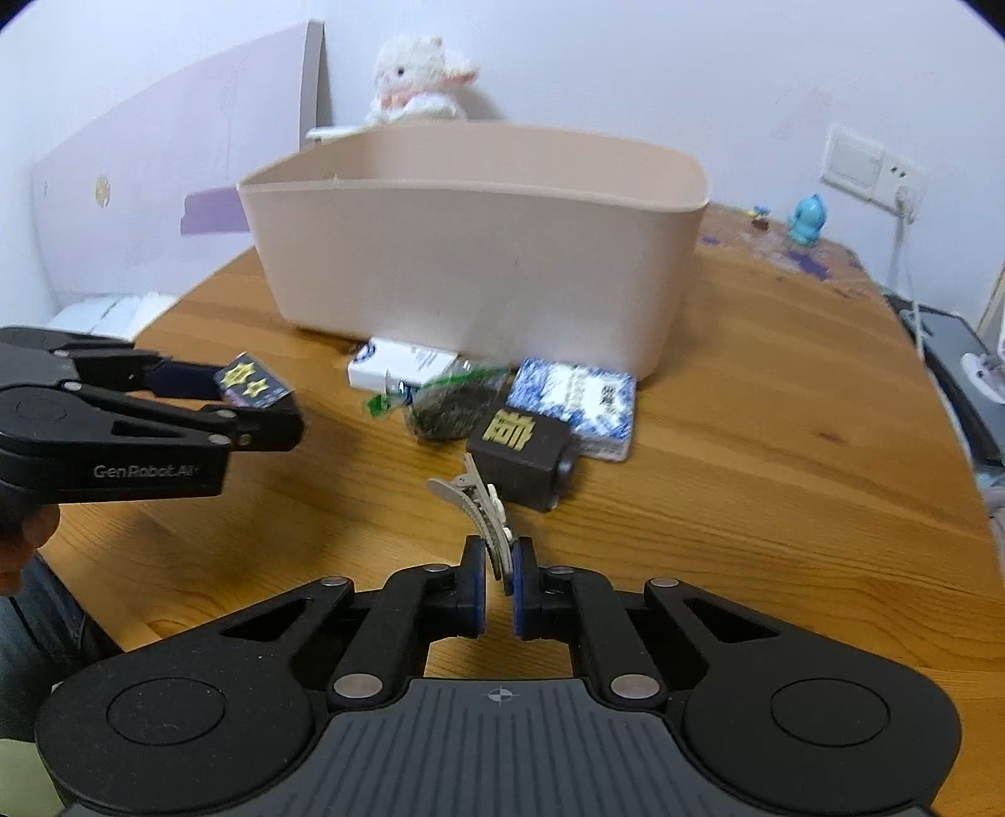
the dark cube located at x=525, y=452 width, estimated - 4.5 centimeters
the blue figurine located at x=808, y=219 z distance from camera - 44.4 centimeters
the dark cube located at x=525, y=452 distance from the blue figurine located at x=808, y=219 - 52.8 centimeters
the wall socket located at x=860, y=166 depth (from camera) - 40.7 centimeters
